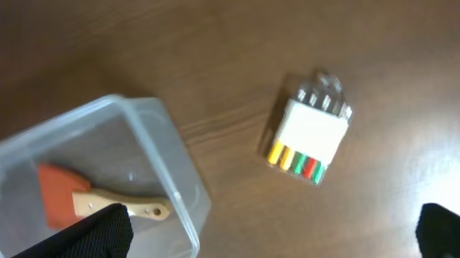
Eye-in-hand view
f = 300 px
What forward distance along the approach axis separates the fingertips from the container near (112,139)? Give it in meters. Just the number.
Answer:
0.266
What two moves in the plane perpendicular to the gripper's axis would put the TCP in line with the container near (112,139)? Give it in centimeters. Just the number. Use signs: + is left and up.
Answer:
[20.7, -12.7]
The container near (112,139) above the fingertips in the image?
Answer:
yes
